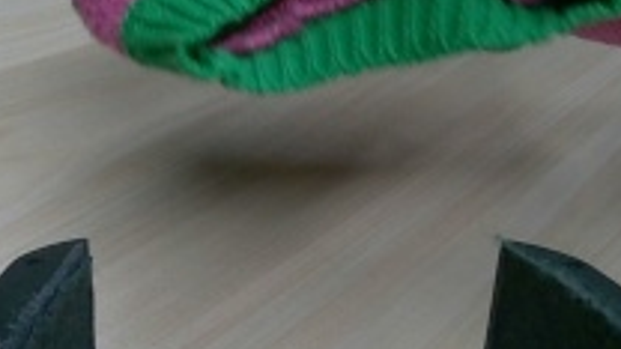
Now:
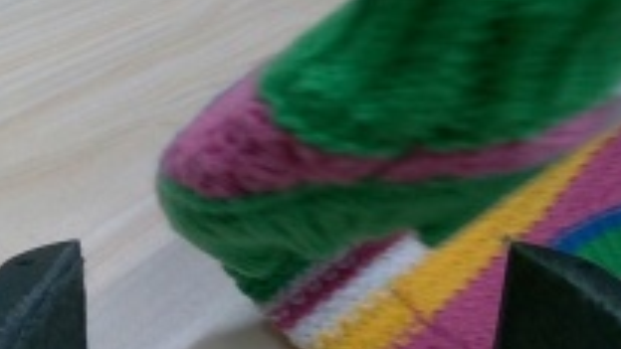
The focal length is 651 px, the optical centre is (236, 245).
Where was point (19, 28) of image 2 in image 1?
out of view
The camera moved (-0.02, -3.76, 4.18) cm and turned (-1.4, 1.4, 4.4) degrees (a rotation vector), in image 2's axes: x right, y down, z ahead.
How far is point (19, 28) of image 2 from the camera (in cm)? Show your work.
Match in image 1: out of view, so can't triangulate
Depth by eye ≈ 26.2 cm
